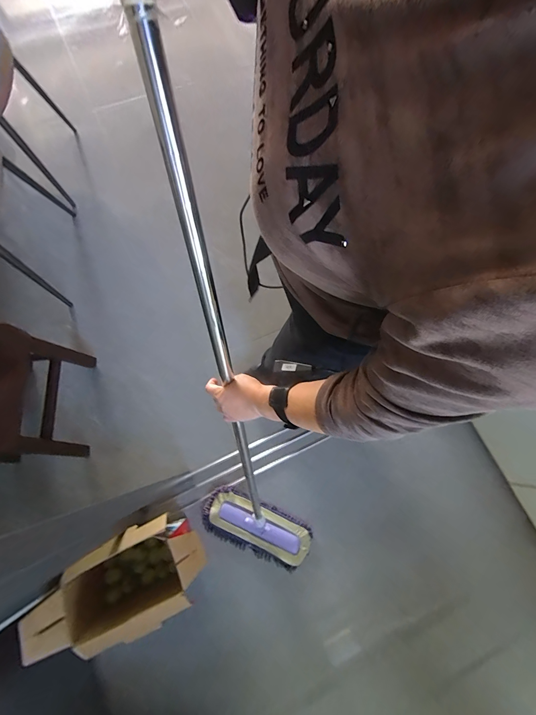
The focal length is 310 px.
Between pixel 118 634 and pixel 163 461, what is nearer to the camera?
pixel 118 634

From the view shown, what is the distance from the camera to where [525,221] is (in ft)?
0.425

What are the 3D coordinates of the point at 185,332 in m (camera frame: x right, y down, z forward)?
(-0.349, -0.106, 1.307)

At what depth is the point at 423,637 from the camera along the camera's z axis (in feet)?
4.264

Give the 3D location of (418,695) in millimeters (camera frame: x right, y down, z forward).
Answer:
(557, 1254, 1154)

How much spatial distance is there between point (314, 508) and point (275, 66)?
1.164 m

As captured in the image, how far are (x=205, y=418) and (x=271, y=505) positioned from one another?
15.60 inches

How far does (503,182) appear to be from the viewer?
0.434ft

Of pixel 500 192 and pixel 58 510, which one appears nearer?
pixel 500 192

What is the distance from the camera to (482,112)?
0.430 ft

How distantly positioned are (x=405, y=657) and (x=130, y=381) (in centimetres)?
157.2

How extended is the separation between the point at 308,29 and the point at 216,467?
1.120 m

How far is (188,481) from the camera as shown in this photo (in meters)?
1.094

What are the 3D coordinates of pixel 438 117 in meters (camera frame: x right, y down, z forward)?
(0.080, -0.113, 0.146)

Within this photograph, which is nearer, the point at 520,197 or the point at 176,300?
the point at 520,197

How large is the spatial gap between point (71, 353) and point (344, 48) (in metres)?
1.116

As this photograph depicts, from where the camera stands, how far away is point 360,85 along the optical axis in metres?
0.177

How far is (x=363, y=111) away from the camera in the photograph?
17.8cm

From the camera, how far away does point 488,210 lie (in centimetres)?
13.9

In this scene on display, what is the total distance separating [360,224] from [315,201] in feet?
0.128

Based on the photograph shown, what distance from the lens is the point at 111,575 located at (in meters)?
0.998

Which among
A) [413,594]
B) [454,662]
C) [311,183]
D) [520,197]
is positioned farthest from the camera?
[413,594]

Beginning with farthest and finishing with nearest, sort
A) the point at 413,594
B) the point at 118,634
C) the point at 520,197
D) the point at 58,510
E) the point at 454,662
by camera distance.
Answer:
the point at 413,594, the point at 454,662, the point at 58,510, the point at 118,634, the point at 520,197
